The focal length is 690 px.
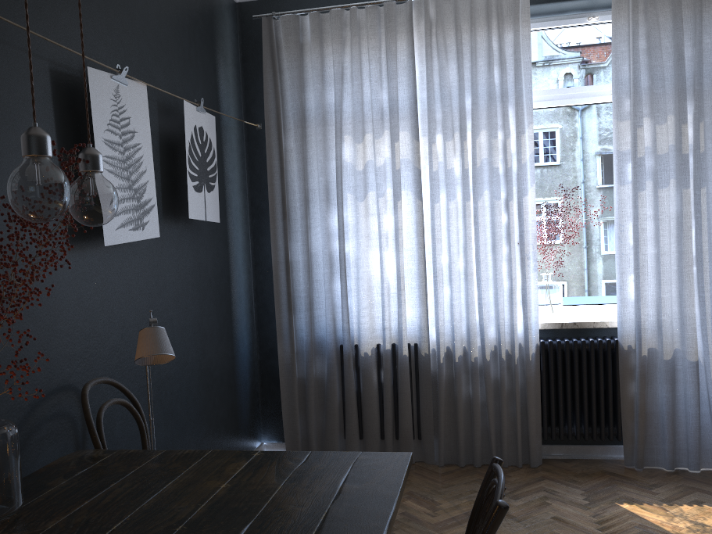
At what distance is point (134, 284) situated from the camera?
2981mm

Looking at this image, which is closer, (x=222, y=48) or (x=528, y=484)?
(x=528, y=484)

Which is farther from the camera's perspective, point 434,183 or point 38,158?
point 434,183

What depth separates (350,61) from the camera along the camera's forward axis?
13.8 ft

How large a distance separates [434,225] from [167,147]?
1591mm

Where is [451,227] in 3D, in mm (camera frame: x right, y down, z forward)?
(559, -228, 4085)

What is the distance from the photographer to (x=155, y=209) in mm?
3008

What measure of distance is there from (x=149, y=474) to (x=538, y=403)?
270cm

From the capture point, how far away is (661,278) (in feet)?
12.8

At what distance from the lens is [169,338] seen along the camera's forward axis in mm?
3300

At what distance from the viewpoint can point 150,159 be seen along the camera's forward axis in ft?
9.80

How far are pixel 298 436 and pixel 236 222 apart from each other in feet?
4.59

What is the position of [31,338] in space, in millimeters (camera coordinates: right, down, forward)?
(-1080, 240, 2281)

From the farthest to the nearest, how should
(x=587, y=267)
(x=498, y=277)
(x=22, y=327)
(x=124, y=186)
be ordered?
(x=587, y=267), (x=498, y=277), (x=124, y=186), (x=22, y=327)

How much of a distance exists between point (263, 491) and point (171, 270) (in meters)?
1.78

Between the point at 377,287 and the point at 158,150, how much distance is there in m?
1.60

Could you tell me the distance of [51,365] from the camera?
238 centimetres

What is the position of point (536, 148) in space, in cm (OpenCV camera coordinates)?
(113, -74, 440)

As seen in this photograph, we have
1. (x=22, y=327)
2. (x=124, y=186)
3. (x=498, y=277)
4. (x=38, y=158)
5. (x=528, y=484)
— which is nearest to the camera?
(x=38, y=158)

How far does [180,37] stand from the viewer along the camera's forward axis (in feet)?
11.8

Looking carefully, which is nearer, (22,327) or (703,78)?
(22,327)

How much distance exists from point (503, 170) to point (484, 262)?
0.54 m

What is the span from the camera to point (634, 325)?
13.0 ft
